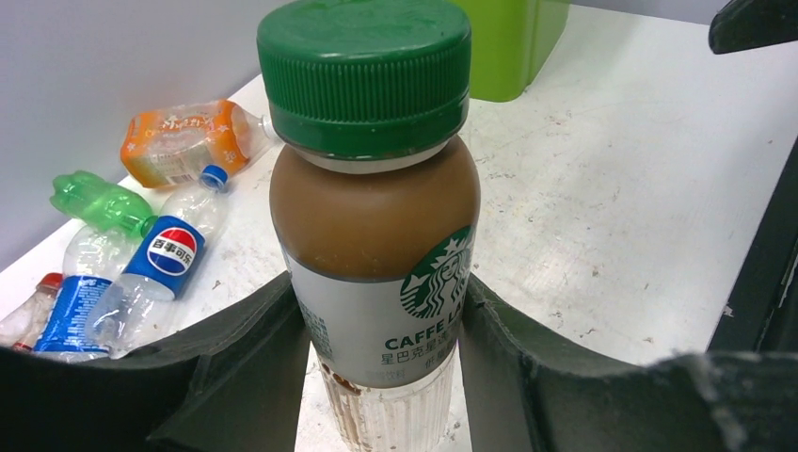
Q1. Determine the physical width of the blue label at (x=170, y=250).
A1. Approx. 0.05 m.

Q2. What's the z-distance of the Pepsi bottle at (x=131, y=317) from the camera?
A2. Approx. 0.42 m.

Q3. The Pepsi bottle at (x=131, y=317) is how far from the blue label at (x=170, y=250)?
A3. Approx. 0.08 m.

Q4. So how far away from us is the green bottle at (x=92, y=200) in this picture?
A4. Approx. 0.49 m.

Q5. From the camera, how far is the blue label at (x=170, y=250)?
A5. Approx. 0.43 m.

